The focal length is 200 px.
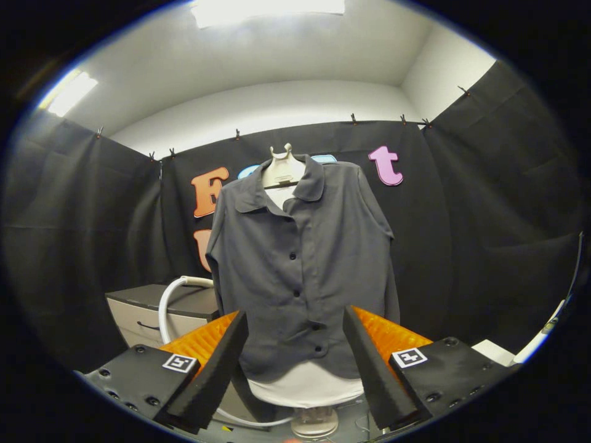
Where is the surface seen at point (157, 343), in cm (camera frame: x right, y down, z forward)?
(-47.1, 46.5, 43.2)

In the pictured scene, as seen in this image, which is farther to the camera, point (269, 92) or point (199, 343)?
point (269, 92)

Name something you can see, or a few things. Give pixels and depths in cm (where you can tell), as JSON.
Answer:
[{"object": "low cabinet", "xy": [178, 307], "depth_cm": 45.2}, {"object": "black cloth wall", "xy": [82, 234]}]

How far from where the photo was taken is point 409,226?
39.21 inches

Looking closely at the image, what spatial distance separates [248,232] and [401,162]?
1.054 metres

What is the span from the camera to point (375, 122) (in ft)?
3.711

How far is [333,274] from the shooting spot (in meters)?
0.428

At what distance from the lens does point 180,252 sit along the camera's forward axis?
119.4 cm

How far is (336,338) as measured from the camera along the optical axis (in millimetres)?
389

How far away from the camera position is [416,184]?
1.014 meters

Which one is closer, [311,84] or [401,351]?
[401,351]

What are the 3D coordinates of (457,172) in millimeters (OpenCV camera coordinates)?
(934, -340, 860)

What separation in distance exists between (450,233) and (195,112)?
2305mm

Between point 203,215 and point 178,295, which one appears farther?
point 203,215

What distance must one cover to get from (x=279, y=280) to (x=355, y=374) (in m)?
0.356

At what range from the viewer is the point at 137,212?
38.11 inches

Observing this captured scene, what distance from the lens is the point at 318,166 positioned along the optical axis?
49.0 centimetres

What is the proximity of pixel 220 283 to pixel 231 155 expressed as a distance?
3.516 ft
